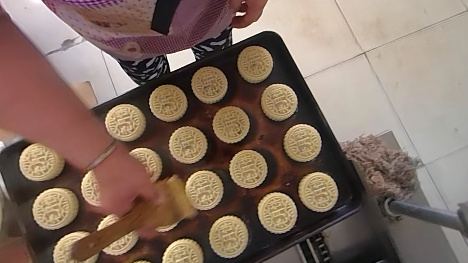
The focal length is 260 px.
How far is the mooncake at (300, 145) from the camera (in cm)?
51.4
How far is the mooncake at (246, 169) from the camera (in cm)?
50.5
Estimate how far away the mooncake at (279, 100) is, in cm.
52.5
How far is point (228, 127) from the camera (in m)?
0.506
